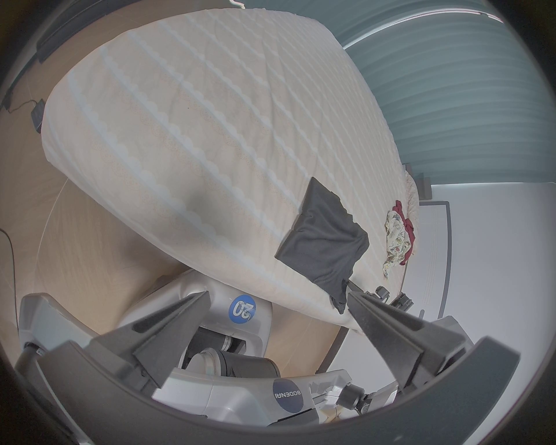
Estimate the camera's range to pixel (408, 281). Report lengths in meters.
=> Roughly 1.052 meters
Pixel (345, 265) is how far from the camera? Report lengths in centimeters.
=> Roughly 40.6 centimeters
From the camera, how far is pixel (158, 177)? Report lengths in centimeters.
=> Roughly 16.7 centimeters
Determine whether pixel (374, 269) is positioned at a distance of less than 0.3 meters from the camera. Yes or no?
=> No
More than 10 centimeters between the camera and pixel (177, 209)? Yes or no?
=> Yes
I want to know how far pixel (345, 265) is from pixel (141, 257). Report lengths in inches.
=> Roughly 31.2 inches
